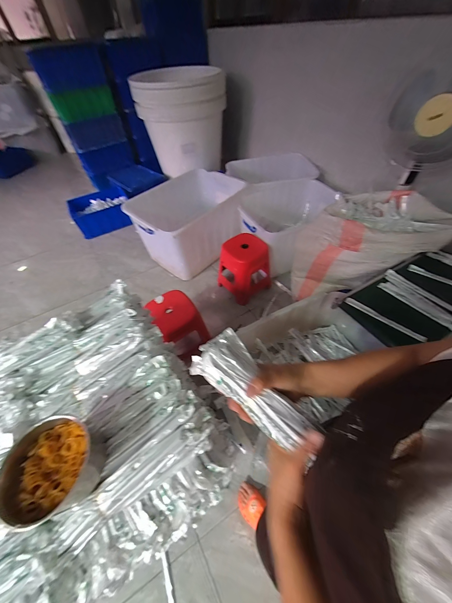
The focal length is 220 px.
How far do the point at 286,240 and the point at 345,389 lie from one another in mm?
1117

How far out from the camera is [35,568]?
0.326m

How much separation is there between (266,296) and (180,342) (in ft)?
2.078

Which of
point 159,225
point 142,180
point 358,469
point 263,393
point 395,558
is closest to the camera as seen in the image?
point 395,558

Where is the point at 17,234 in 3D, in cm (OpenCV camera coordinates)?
(-175.0, -55.9, 188.6)

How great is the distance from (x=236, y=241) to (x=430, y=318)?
979 mm

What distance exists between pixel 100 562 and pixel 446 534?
1.580 feet

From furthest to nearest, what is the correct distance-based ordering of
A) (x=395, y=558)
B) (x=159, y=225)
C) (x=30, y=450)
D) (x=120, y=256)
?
(x=120, y=256) → (x=159, y=225) → (x=30, y=450) → (x=395, y=558)

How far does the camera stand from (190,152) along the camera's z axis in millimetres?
1955

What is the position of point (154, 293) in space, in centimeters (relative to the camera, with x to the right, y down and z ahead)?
(-51.6, -6.0, 161.6)

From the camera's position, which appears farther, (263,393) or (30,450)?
(30,450)

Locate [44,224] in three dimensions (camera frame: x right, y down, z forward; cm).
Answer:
(-179.2, -75.8, 222.4)

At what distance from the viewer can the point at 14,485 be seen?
12.96 inches

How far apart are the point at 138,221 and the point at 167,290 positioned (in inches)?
19.41

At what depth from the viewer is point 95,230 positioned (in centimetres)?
199.9

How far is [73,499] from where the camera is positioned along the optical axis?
34.8 cm

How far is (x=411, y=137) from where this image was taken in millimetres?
942

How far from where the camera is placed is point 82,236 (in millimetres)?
2003

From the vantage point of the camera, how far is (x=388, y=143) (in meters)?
1.004

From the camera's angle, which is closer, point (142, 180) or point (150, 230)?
point (150, 230)

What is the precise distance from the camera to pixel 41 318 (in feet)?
5.013

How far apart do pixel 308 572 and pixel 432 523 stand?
0.185 m

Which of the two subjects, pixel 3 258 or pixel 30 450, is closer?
pixel 30 450
